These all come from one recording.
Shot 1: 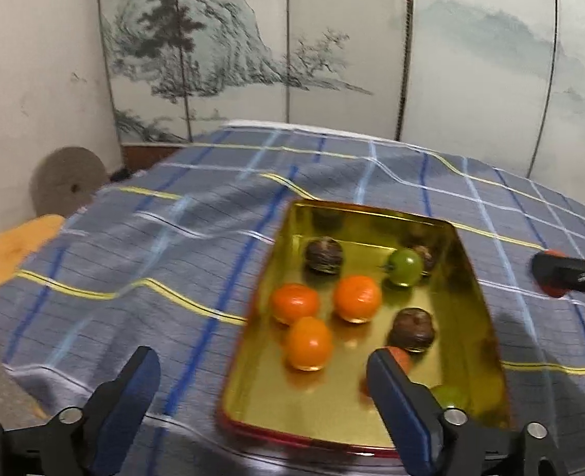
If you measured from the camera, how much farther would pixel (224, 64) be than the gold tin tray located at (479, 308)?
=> 97 centimeters behind.
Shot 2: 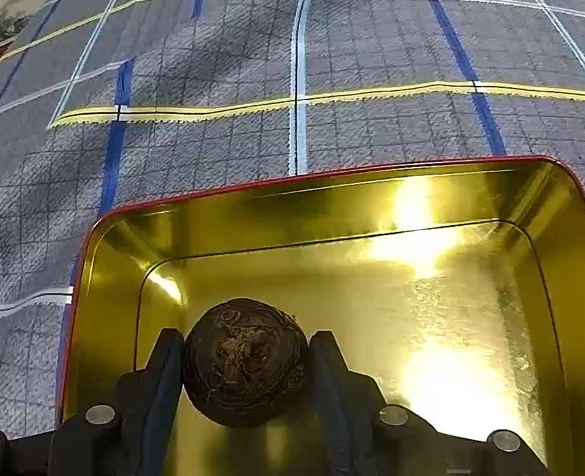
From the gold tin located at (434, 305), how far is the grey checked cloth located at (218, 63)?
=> Looks like 17 centimeters.
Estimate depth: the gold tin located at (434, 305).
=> 15 centimeters from the camera.
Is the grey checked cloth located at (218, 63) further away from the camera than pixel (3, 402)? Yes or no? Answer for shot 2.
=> Yes
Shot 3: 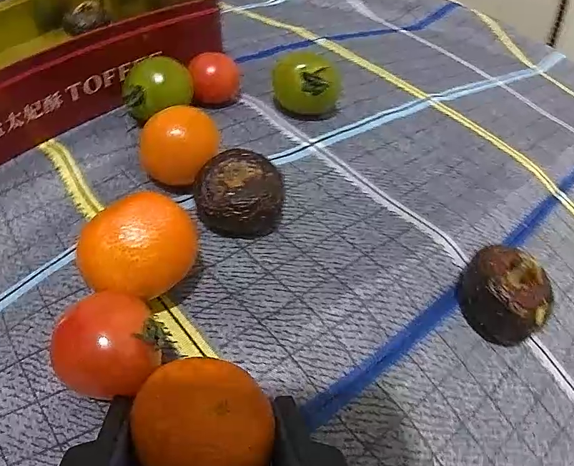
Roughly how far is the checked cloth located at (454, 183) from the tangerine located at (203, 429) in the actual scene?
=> I get 18 centimeters.
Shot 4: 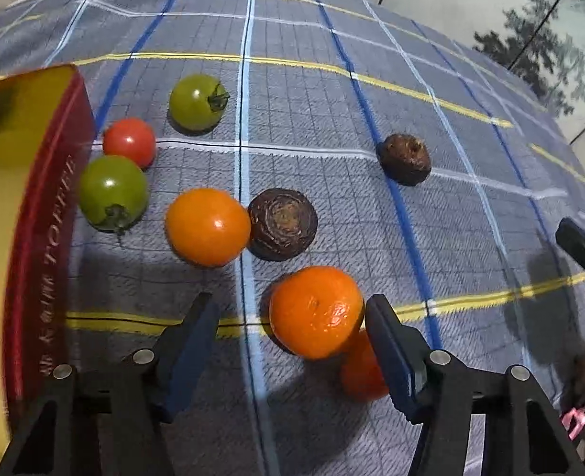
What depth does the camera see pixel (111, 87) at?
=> It's about 17 centimeters away.
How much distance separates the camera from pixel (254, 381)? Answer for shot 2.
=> The depth is 10 centimeters.
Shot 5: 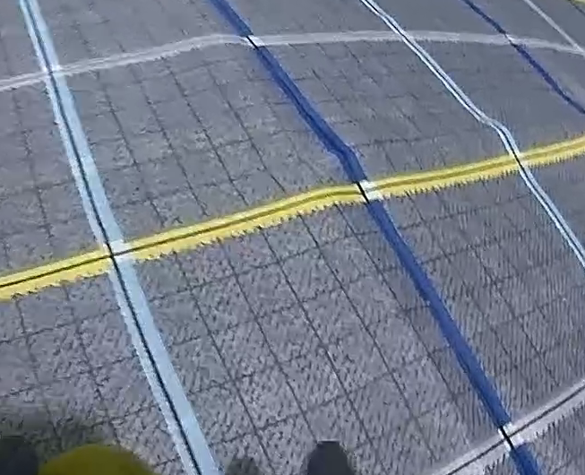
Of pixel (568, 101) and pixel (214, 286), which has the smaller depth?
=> Looks like pixel (214, 286).
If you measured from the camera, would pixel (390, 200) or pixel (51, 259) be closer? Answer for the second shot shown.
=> The closer one is pixel (390, 200).
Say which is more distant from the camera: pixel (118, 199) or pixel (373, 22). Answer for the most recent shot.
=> Pixel (373, 22), it's more distant.
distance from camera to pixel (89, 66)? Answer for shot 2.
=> It's roughly 26 centimeters from the lens.
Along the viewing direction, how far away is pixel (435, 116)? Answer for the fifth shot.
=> Estimated at 27 centimeters.
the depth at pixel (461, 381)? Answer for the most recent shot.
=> That's 18 centimeters.
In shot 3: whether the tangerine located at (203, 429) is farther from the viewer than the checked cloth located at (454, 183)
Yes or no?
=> No
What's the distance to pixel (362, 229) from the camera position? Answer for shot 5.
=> 21 centimeters.
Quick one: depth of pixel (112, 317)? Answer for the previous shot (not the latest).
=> 11 centimeters, roughly.
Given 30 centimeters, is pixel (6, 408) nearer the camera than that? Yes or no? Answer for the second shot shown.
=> Yes
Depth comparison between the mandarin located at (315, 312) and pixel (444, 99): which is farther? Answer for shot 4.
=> That's pixel (444, 99).
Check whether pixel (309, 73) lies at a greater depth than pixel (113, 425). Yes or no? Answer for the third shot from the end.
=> Yes
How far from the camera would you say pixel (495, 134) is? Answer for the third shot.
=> Roughly 26 centimeters from the viewpoint.
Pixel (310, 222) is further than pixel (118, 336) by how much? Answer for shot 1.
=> Pixel (310, 222) sits 13 centimeters further back.
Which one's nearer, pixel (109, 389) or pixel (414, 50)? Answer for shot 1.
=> Pretty sure it's pixel (109, 389).
